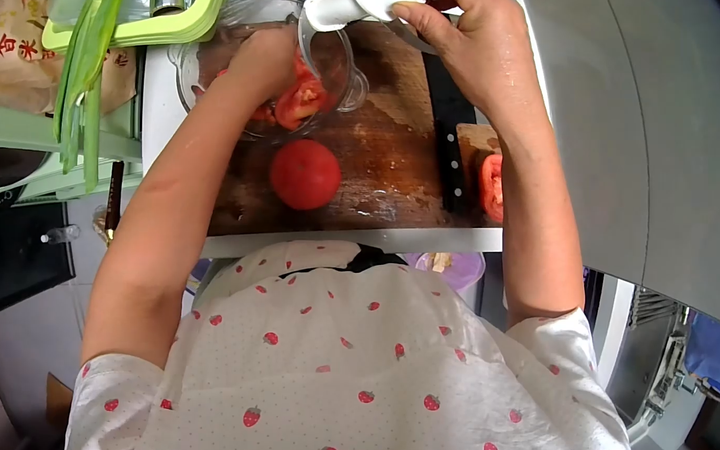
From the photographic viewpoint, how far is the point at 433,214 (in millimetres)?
435

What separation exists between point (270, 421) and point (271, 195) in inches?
12.39

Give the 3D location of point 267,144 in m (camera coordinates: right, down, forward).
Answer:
(-0.118, -0.109, 0.408)

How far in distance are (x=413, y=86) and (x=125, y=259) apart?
40.0cm

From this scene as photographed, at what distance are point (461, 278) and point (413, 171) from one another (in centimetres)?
102.1

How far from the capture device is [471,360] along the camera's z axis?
0.594 feet

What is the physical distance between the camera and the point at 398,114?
41.5 centimetres

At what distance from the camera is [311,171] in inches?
13.88

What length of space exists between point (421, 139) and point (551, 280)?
0.856ft

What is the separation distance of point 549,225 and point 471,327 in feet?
0.31

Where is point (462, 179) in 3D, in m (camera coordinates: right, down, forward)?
(0.140, -0.064, 0.421)

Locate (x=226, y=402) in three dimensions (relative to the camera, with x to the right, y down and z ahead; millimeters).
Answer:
(-64, 87, 132)

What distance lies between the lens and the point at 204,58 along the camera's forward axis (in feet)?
1.22

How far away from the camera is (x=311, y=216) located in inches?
16.29

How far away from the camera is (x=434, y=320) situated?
0.686 ft

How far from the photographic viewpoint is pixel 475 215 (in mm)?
446

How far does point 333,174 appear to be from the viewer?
1.197 feet
